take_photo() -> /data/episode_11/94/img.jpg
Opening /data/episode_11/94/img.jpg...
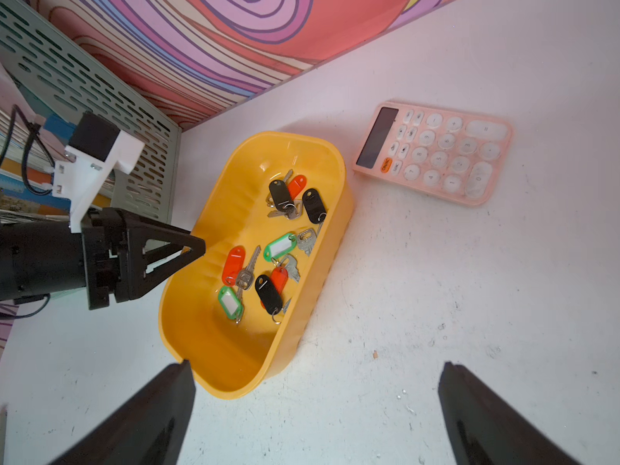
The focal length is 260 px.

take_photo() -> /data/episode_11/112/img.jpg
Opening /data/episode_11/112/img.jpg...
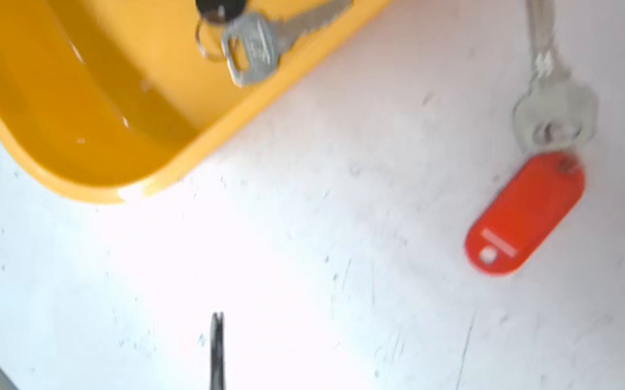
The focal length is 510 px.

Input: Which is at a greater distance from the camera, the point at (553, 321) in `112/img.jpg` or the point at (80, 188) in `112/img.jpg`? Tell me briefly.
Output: That's the point at (553, 321) in `112/img.jpg`.
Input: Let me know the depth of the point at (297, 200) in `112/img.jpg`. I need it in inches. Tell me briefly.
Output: Roughly 8.7 inches.
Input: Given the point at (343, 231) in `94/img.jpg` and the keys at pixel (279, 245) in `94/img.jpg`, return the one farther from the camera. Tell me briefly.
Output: The keys at pixel (279, 245) in `94/img.jpg` is further away.
